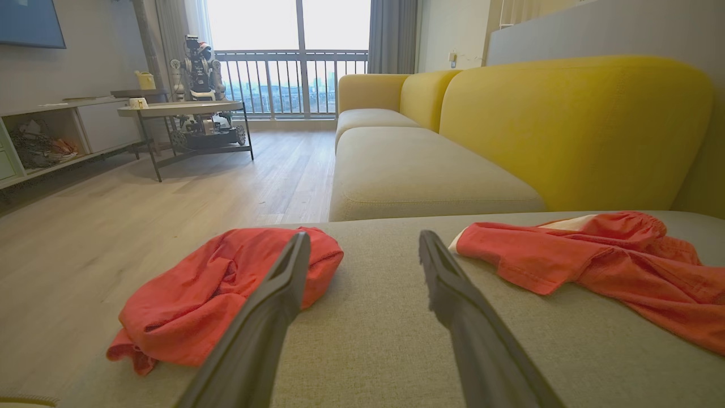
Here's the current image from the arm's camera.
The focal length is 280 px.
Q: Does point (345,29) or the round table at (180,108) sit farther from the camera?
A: point (345,29)
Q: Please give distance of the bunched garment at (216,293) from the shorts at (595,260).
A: 1.4 ft
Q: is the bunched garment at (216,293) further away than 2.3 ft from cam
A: no
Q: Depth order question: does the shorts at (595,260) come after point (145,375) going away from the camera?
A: yes
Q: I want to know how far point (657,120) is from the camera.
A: 1.9 ft
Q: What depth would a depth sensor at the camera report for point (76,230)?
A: 4.0 ft
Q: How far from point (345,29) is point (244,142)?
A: 6.4 ft
